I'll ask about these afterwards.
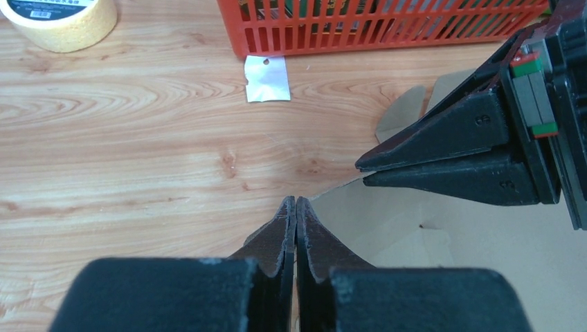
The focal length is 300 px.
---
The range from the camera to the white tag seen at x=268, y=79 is 36.0 cm.
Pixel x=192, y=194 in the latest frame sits 30.5 cm from the camera.
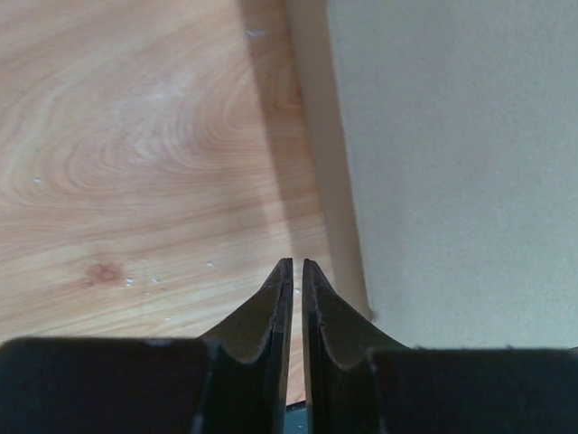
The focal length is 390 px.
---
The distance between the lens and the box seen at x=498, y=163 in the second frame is 13.8 cm.
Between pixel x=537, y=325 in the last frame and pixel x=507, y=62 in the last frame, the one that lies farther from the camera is pixel x=537, y=325 in the last frame.
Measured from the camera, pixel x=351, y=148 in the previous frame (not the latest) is 33.9 cm away.
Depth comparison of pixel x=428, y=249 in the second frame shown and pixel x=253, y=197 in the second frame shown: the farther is pixel x=253, y=197 in the second frame shown.
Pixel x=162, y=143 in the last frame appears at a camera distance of 16.6 cm.
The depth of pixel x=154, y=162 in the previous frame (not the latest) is 31.4 cm.
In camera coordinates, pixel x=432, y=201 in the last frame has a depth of 13.9 cm.
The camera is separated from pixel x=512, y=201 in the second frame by 14.1 cm.
